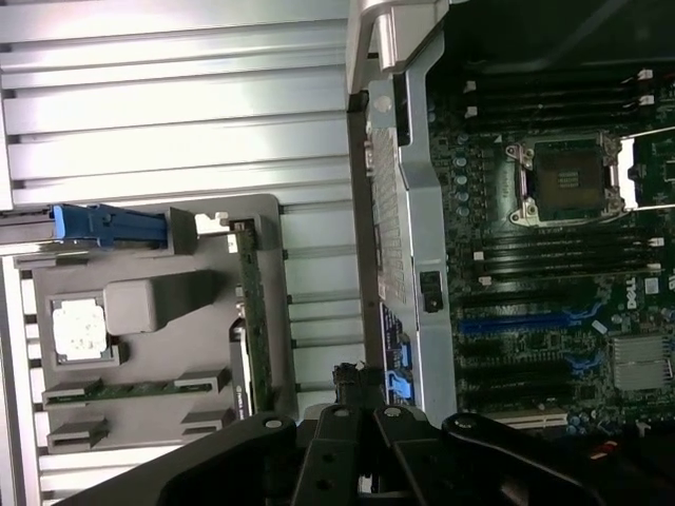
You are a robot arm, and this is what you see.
Find the depth of the gpu at (252, 315). Reply in plain English.
=> The gpu at (252, 315) is at a depth of 29.9 centimeters.
Is the grey holder at (148, 307) less than 30 centimeters from the camera? Yes or no?
=> yes
depth of the point at (589, 238)
Reply in plain English.
=> The distance between the lens and the point at (589, 238) is 34.8 centimeters.
How far is the gpu at (252, 315) from the grey holder at (148, 307)? Reply in plain English.
=> The vector from the gpu at (252, 315) to the grey holder at (148, 307) has a length of 8.9 centimeters.
What's the range from the camera to the point at (663, 347)? Reply in plain English.
=> From the lens, the point at (663, 347) is about 34.8 centimeters away.
Looking at this photo, what's the depth of the point at (277, 293)? Reply in plain English.
=> Along the camera's viewing axis, the point at (277, 293) is 36.4 centimeters out.
Estimate depth: the point at (307, 255). Reply in plain English.
=> The point at (307, 255) appears at a camera distance of 36.6 centimeters.
